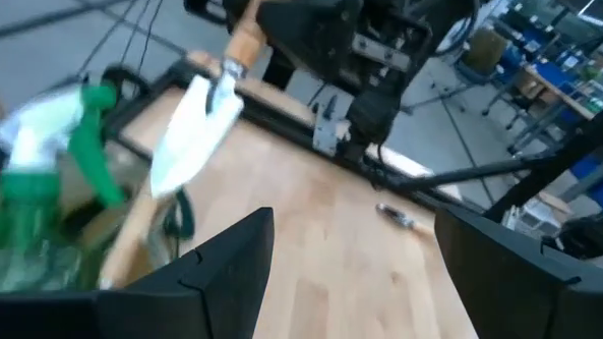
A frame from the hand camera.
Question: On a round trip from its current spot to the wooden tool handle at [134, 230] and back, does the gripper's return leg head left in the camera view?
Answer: no

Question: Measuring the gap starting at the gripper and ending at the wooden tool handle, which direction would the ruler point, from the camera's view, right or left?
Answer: left

